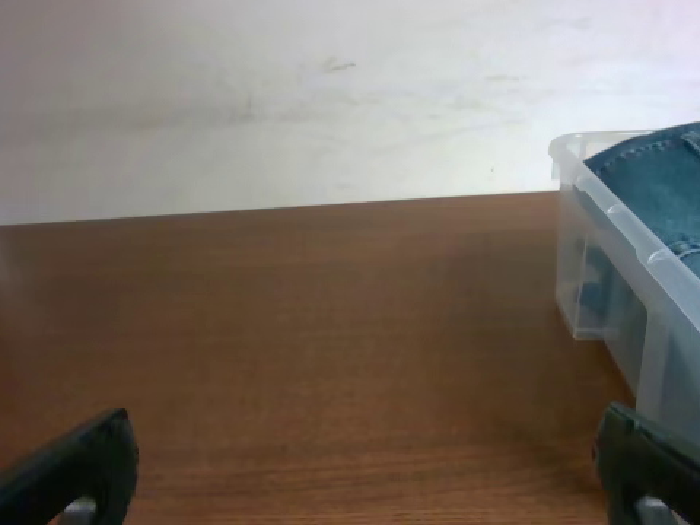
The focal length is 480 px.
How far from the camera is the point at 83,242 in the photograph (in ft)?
1.953

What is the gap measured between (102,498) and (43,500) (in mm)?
17

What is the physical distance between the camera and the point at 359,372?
352 millimetres

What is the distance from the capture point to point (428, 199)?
0.615 m

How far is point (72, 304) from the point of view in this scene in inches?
18.59

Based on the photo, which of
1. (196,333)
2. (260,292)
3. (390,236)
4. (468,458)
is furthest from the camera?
(390,236)

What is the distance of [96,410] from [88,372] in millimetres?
49

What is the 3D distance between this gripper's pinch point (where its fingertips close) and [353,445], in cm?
21.5

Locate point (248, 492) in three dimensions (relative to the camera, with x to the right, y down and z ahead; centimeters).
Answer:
(-5.8, 13.3, 27.4)

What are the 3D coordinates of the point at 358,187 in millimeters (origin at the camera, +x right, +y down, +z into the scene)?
(11, -98, 617)

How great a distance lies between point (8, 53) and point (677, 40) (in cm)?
76.4

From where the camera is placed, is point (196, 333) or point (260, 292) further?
point (260, 292)

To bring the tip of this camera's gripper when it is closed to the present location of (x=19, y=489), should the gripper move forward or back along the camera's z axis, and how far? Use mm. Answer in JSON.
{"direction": "back", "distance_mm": 28}

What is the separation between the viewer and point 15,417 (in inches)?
13.58

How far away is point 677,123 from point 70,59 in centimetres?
72.6

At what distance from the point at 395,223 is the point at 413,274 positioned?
0.381 ft

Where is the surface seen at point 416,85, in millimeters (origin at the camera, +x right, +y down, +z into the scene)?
(78, -208, 551)

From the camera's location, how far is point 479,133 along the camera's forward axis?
0.575 metres

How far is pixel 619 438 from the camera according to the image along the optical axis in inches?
3.34

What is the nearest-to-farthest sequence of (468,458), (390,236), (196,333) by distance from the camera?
1. (468,458)
2. (196,333)
3. (390,236)

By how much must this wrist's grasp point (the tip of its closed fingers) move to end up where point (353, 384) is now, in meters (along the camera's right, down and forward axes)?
(0.000, 0.054, 0.247)

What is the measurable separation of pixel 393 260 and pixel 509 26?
0.292 m

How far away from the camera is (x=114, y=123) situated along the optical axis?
0.591m

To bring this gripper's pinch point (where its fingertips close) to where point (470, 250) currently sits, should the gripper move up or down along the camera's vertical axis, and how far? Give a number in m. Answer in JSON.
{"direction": "up", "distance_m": 0.047}

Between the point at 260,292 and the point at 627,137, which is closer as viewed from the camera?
the point at 627,137

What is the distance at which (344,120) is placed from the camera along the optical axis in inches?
22.65

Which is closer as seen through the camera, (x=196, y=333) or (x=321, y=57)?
(x=196, y=333)
